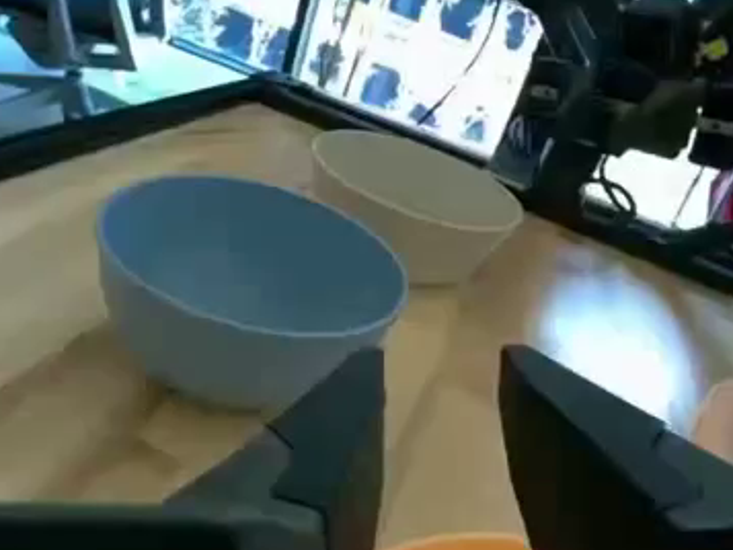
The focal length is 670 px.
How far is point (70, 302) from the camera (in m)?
0.36
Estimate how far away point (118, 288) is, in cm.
27.2
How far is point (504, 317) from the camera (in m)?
0.50
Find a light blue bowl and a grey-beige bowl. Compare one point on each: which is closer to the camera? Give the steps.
Light blue bowl: pixel (251, 282), depth ≈ 39.3 cm
Grey-beige bowl: pixel (452, 198), depth ≈ 59.5 cm
Comparison: 39.3 < 59.5
Answer: light blue bowl
